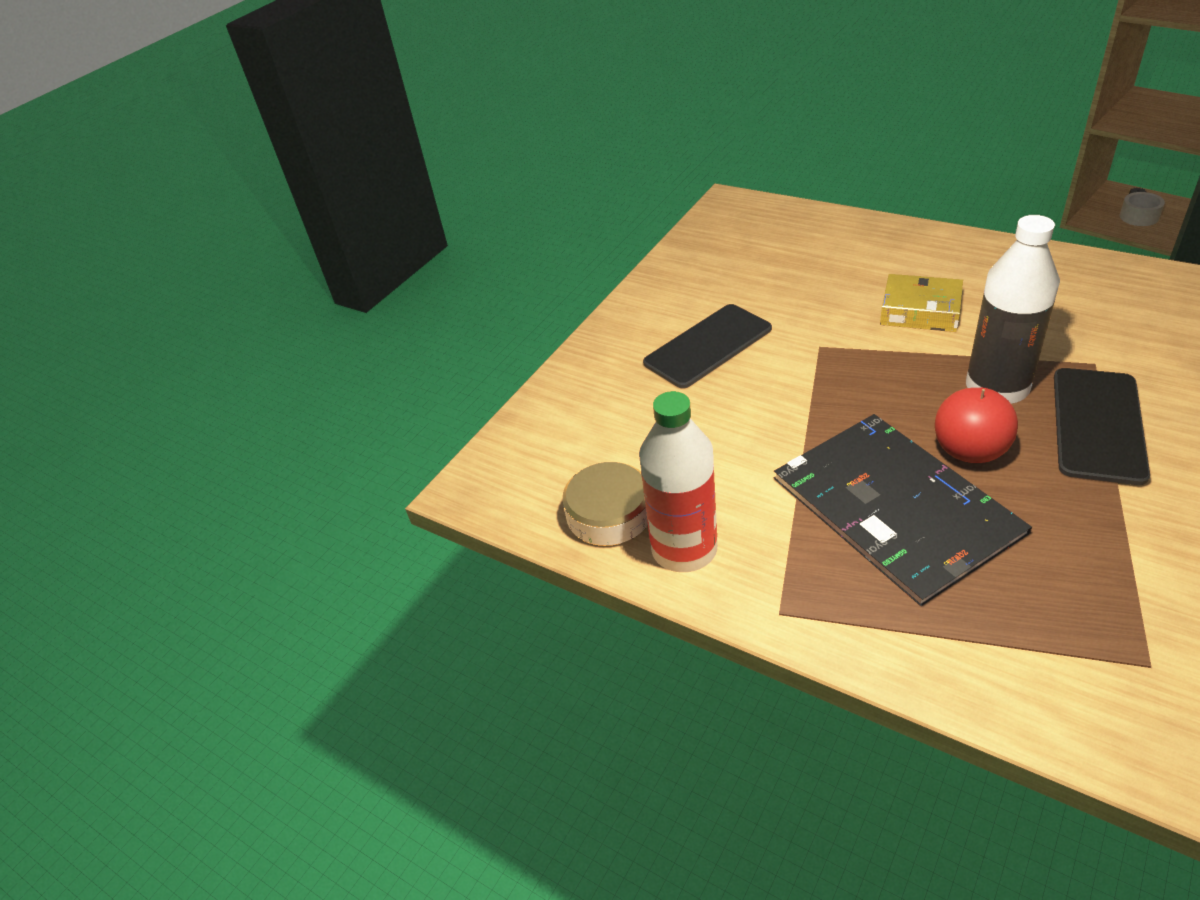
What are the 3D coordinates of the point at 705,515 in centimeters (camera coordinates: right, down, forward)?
(9.1, 5.6, 77.4)

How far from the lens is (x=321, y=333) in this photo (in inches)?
99.59

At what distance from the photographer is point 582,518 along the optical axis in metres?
0.83

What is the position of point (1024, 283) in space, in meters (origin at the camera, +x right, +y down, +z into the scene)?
(0.391, -0.153, 0.825)

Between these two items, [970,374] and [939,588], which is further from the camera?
[970,374]

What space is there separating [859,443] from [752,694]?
79.6 cm

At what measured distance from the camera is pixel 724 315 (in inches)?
42.34

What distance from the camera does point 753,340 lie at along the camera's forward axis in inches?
40.85

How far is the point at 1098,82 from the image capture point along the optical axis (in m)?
2.18

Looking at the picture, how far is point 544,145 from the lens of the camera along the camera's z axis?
3.23m

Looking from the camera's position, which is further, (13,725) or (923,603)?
(13,725)

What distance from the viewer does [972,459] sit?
0.84 m

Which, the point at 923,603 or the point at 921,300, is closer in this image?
the point at 923,603

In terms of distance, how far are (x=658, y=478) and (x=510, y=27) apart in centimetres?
399.8

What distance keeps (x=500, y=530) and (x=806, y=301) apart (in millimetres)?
482

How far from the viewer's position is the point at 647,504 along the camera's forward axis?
2.559 ft

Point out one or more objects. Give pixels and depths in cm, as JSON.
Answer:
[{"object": "can", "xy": [606, 503], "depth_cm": 84.1}, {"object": "bottle", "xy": [679, 487], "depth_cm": 73.8}]

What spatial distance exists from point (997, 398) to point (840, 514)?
7.16 inches
